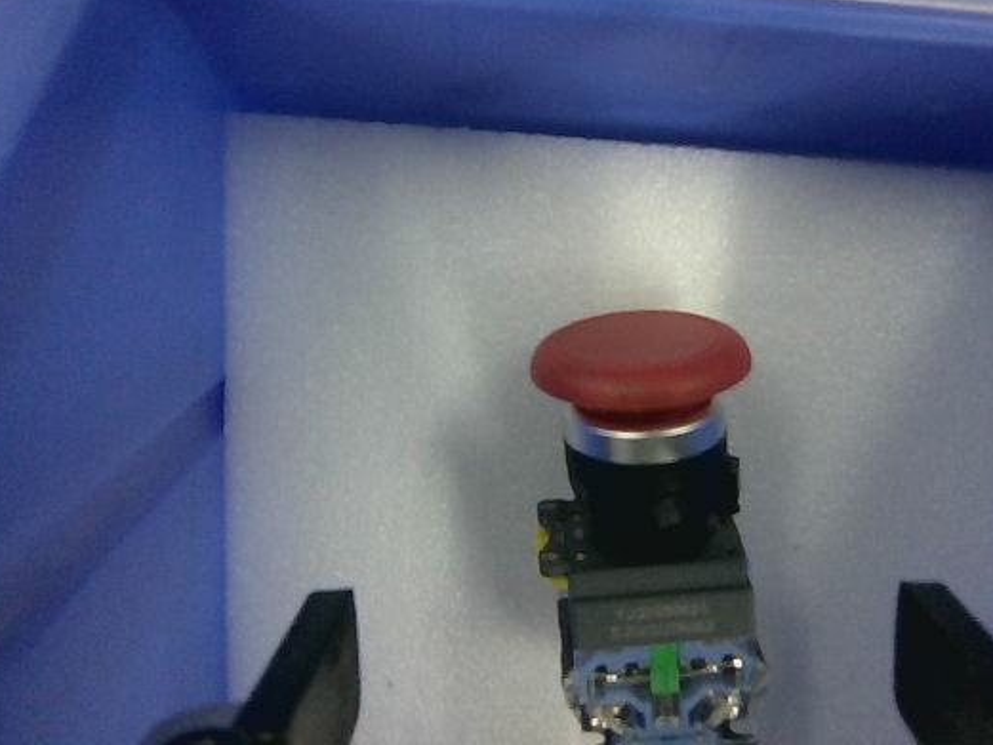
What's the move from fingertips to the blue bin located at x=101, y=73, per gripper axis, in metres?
left: 0.072 m, then up: 0.090 m, then back: 0.033 m

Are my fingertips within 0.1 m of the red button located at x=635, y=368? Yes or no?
yes

